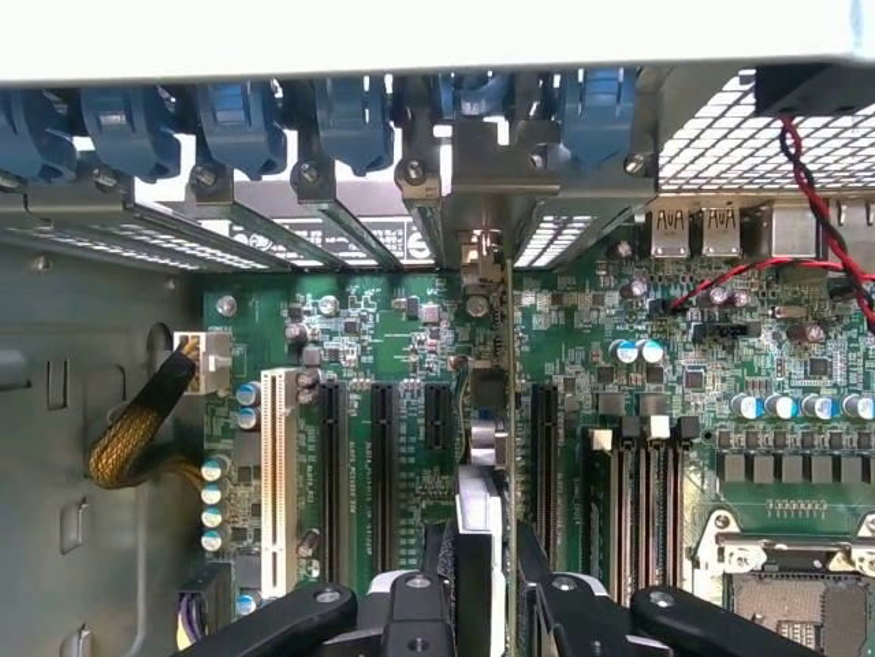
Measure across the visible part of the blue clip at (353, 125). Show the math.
Physical size ≈ 1.2 cm
Edge pixels: (318, 130), (389, 121)
Size in the image = √((389 - 318)² + (130 - 121)²) = 72 px
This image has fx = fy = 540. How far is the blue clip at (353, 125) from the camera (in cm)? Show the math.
Distance = focal length · physical size / size in the image = 540 · 1.2 / 72 = 9.0 cm
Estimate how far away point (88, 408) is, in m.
0.16
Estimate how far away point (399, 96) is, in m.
0.10
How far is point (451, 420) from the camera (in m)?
0.21
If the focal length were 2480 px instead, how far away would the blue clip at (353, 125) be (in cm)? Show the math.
Distance = focal length · physical size / size in the image = 2480 · 1.2 / 72 = 41.3 cm
